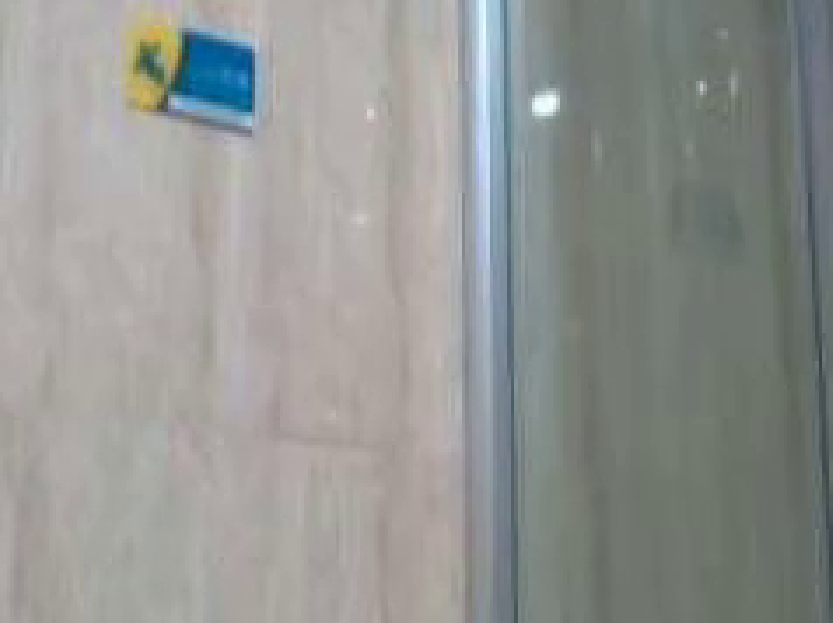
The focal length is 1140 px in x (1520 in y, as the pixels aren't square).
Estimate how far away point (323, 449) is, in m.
1.030
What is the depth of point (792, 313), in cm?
82.4
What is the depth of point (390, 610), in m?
1.038
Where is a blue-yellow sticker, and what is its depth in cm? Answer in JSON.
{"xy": [190, 71], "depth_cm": 102.1}
